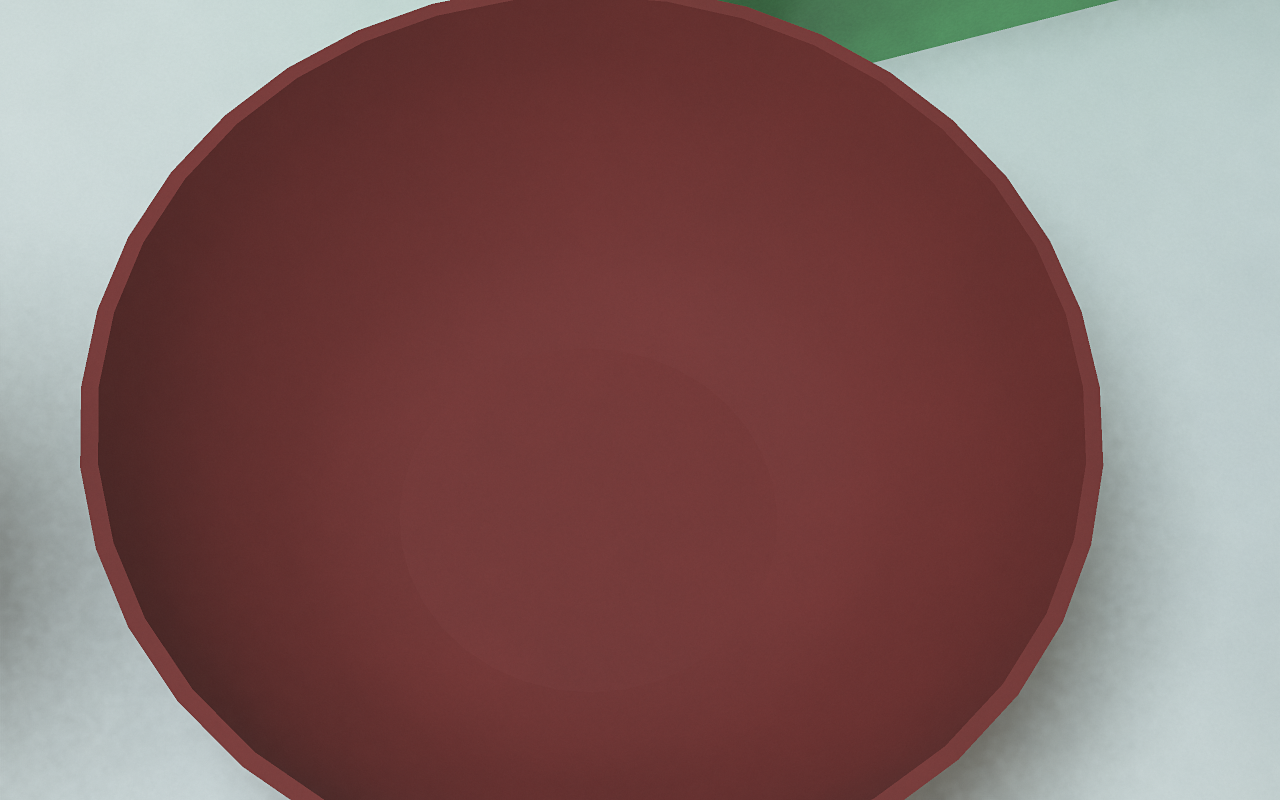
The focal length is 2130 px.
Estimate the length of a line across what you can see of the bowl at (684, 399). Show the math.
Real size ≈ 17.7 cm
Opposite edges: (81, 399), (1099, 399)
Size in the image = 1099 - 81 = 1018 px
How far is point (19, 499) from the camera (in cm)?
41.8
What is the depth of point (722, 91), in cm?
42.2
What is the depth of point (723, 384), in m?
0.43
